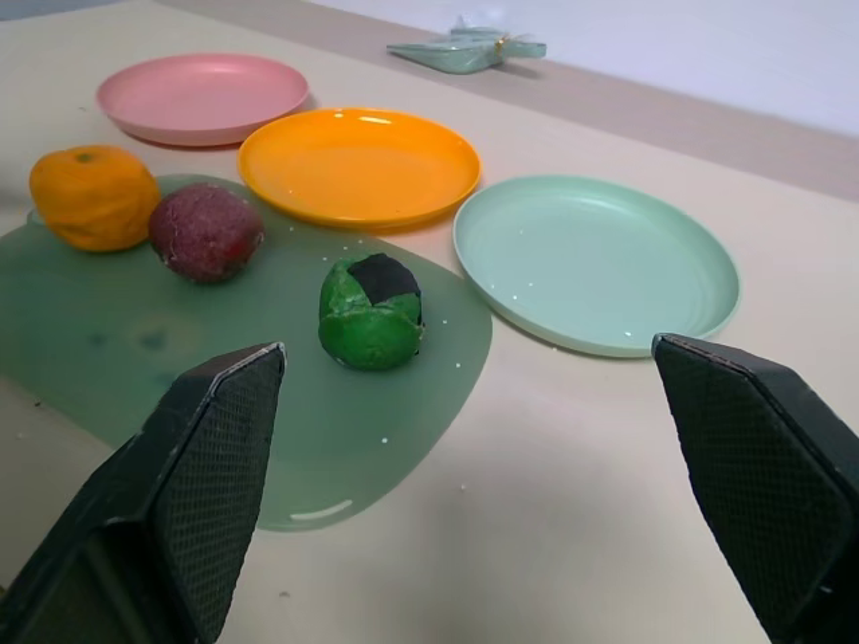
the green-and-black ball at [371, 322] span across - 0.049 metres
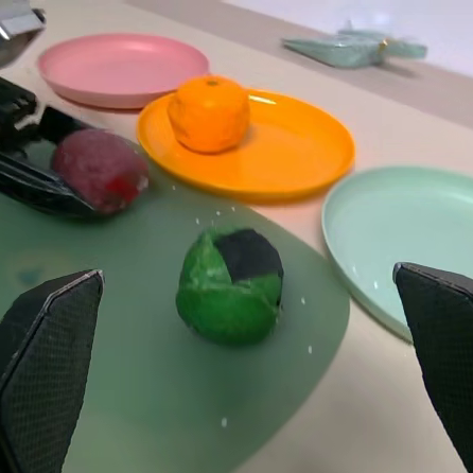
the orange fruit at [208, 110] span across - 0.067 metres
